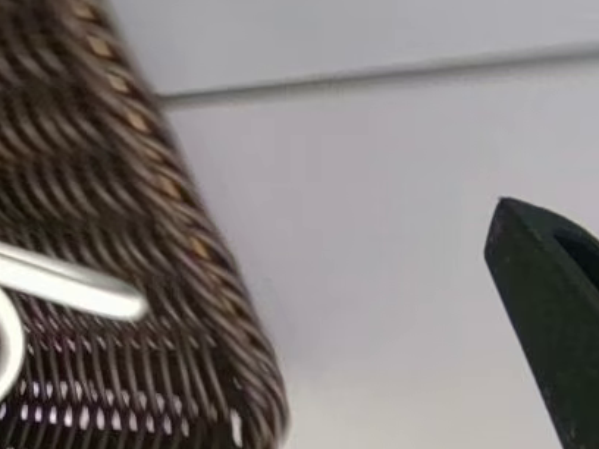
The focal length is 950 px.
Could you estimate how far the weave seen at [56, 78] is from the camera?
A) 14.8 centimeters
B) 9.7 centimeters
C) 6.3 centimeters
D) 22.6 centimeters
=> D
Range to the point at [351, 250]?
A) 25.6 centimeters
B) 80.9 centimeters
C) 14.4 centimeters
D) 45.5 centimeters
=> A
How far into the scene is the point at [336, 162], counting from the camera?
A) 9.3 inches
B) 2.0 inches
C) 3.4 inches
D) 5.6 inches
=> A
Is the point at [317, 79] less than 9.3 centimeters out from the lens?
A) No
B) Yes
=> A
